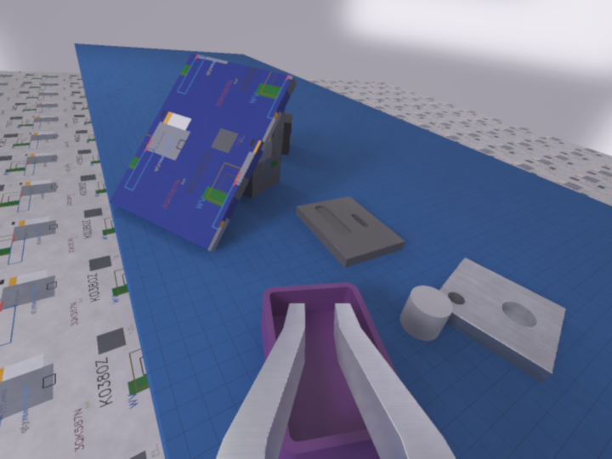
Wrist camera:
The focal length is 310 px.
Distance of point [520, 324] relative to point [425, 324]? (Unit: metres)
0.100 m
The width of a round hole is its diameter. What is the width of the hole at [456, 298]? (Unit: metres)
0.015 m
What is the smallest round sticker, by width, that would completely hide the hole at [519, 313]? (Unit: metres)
0.027 m
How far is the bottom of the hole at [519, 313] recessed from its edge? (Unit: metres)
0.010 m
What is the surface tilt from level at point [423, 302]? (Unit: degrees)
0°
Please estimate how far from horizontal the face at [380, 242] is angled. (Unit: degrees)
0°
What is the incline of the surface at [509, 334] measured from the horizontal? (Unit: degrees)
0°
